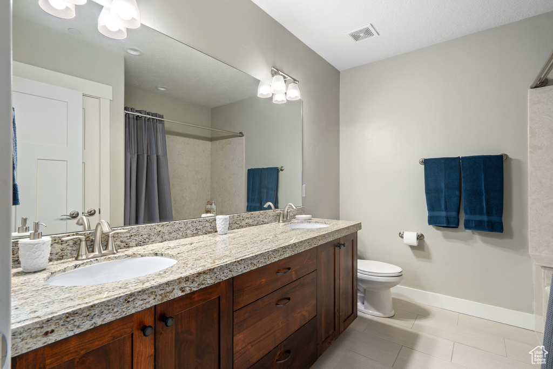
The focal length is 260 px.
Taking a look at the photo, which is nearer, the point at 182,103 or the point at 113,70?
the point at 113,70

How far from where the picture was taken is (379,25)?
228 cm

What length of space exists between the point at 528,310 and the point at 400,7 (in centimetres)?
266

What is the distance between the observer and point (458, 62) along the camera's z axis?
2.47 meters

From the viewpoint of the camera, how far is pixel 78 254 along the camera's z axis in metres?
1.03

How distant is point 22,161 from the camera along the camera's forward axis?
945mm

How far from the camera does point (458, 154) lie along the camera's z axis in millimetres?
2459

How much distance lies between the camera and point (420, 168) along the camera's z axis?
2.65 m

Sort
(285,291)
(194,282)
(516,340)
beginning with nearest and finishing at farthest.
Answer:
(194,282)
(285,291)
(516,340)

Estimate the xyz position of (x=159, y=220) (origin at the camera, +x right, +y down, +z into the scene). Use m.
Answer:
(-0.61, 0.19, 1.37)

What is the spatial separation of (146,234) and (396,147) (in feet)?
8.25

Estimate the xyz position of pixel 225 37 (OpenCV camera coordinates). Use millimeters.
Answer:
(-349, -1007, 1799)

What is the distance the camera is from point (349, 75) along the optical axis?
312cm

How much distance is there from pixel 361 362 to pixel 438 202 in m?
1.58

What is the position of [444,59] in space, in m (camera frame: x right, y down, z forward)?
(1.62, -1.21, 2.54)

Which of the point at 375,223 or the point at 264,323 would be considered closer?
the point at 264,323

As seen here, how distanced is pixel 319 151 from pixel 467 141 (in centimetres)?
135

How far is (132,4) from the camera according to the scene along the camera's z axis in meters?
1.23

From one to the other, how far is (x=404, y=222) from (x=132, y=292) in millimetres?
2662

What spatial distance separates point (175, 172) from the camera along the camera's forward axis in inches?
56.5

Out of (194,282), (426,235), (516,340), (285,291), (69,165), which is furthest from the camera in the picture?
(426,235)

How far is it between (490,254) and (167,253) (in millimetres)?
2653

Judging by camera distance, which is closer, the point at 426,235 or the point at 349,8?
the point at 349,8
